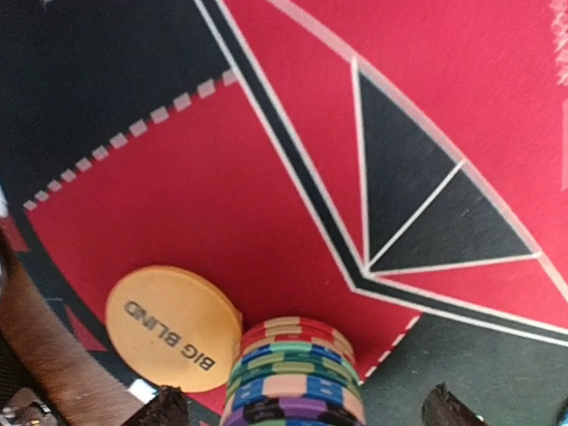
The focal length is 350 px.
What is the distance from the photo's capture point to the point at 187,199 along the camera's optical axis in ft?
0.315

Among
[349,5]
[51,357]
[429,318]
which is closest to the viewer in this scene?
[349,5]

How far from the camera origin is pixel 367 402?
0.362ft

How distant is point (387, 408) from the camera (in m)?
0.111

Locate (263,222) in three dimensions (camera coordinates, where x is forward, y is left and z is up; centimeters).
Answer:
(9.6, 0.6, -0.3)

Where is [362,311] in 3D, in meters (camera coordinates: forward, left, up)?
(0.101, -0.024, -0.030)

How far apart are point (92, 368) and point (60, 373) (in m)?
0.023

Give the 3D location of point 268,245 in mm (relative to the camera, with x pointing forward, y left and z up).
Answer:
(97, 4, -9)

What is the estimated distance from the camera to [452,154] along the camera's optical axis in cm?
8.7

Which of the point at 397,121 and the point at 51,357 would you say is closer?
the point at 397,121

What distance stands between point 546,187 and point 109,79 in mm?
135

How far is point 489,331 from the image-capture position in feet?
0.326

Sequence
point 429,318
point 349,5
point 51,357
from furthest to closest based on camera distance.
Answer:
point 51,357
point 429,318
point 349,5

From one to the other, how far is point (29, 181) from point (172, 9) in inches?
2.92

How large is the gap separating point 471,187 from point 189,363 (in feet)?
0.342

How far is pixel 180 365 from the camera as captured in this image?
0.352 feet

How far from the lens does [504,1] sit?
2.88 inches

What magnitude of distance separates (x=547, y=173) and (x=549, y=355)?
74 mm

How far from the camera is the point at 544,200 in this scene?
0.284 ft

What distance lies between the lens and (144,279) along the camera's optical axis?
0.329 ft

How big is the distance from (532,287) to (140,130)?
0.133 metres

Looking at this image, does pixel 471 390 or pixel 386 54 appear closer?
pixel 386 54

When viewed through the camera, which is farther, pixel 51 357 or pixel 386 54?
pixel 51 357
